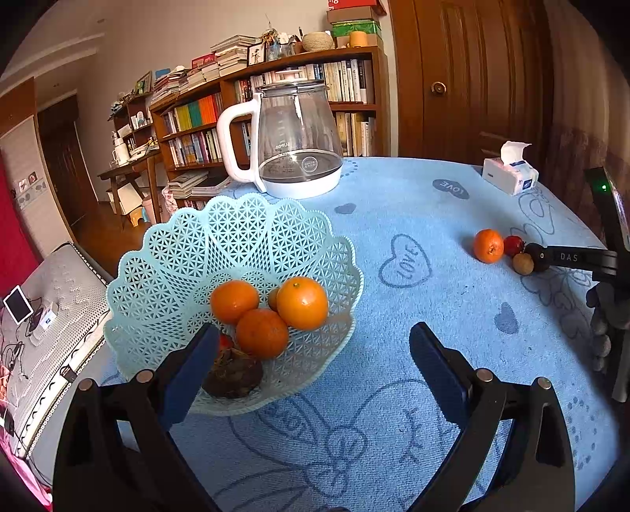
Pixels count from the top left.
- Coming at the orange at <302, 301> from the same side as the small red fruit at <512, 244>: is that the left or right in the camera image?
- right
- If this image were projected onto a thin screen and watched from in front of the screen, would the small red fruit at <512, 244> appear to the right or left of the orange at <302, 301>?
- right
